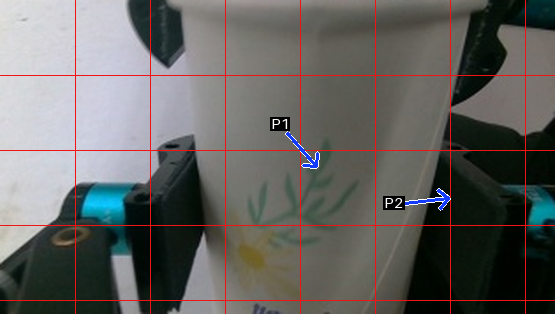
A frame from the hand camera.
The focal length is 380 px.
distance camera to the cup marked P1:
6.6 centimeters.
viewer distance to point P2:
8.2 centimeters.
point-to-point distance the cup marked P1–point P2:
3.5 centimeters.
